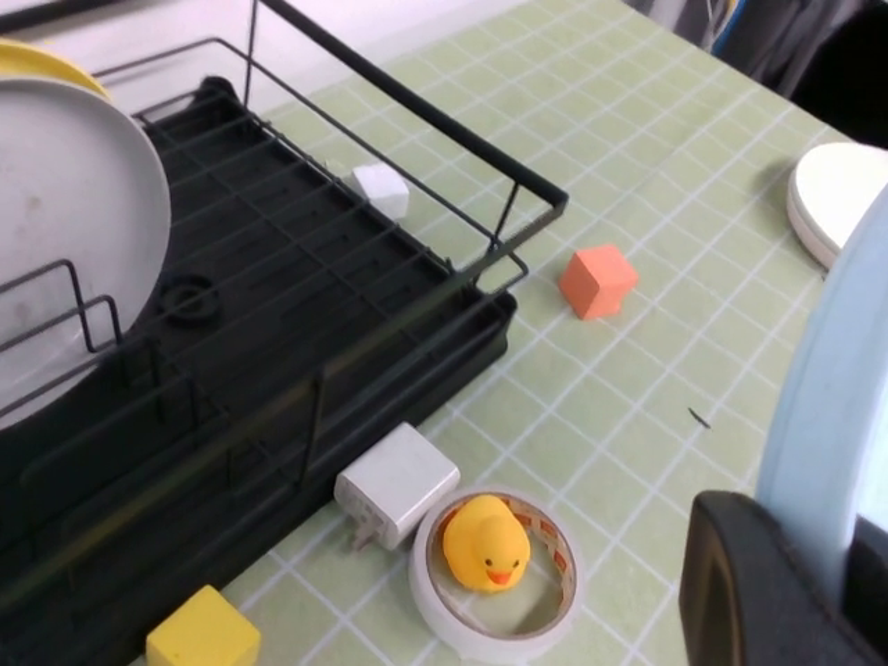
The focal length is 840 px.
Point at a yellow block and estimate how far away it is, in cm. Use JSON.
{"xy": [203, 633], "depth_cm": 37.9}
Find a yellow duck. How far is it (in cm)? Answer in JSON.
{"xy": [483, 543], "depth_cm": 44.1}
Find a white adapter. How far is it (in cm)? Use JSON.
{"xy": [396, 483], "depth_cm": 45.4}
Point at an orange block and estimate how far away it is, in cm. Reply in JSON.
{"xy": [597, 282], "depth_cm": 59.8}
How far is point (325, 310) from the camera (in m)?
0.548
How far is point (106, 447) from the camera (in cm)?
44.6
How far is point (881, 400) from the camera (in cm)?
9.4
